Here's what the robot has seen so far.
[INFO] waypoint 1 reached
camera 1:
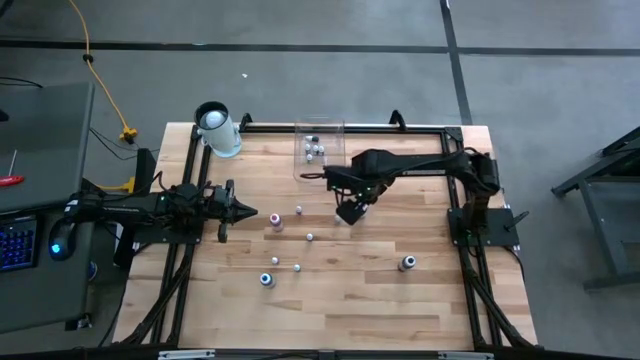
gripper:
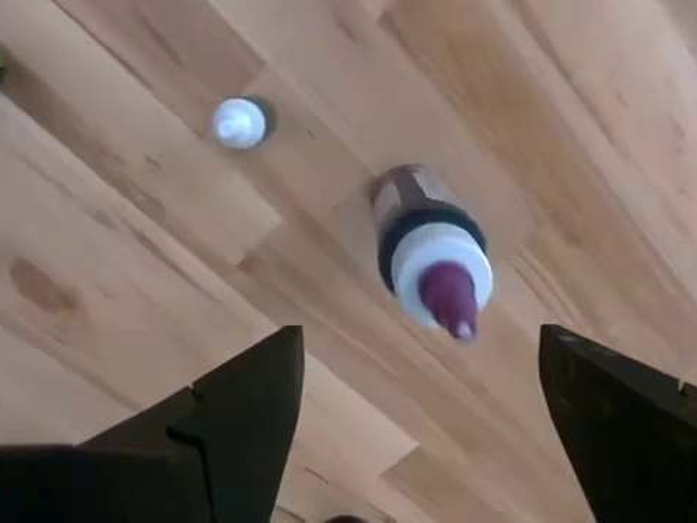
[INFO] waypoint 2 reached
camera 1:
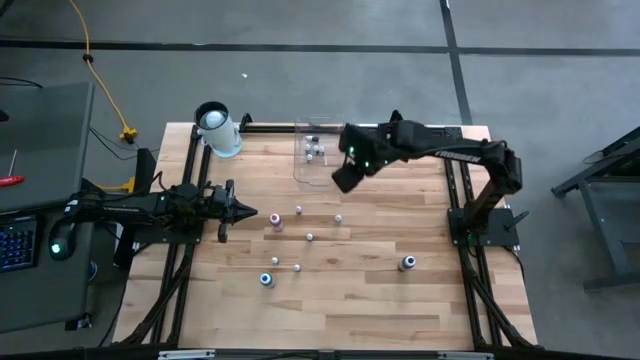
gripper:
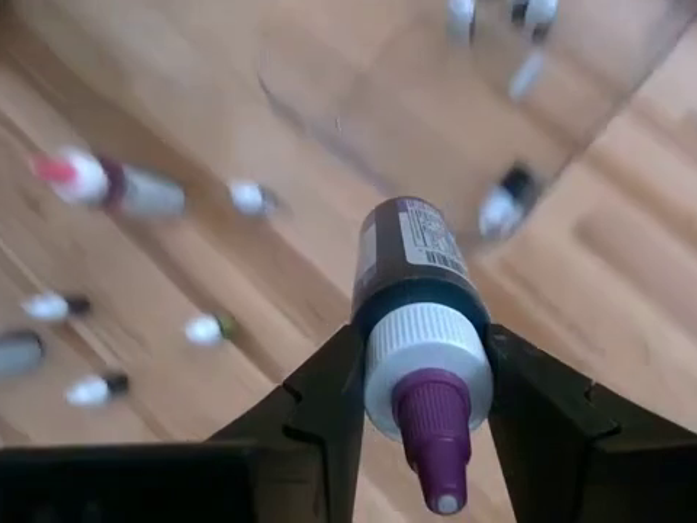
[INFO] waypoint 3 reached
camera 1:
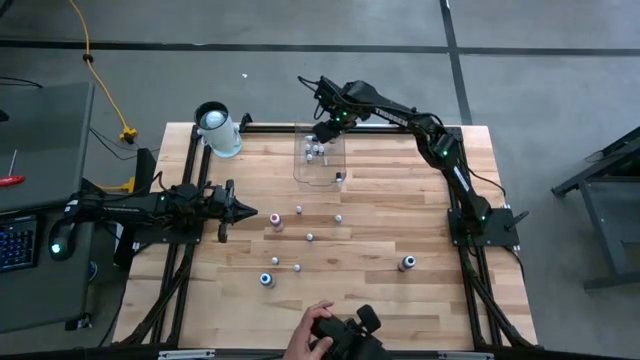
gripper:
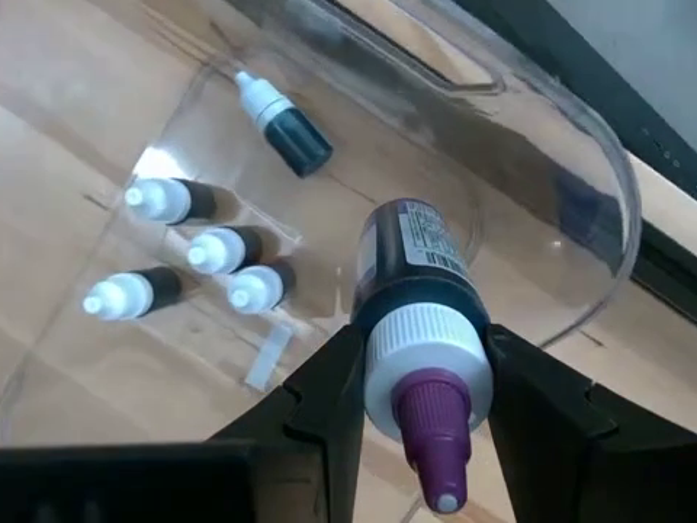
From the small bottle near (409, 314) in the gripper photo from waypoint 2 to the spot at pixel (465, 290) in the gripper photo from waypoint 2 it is 1.7 centimetres.
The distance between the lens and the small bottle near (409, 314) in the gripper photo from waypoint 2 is 9.8 centimetres.
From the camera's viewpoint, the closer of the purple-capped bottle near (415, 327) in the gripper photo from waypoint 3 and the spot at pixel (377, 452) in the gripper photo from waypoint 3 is the purple-capped bottle near (415, 327) in the gripper photo from waypoint 3.
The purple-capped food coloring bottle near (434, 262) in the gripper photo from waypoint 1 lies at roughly 12.5 centimetres from the camera.
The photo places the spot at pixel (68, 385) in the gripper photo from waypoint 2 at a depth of 39.7 centimetres.
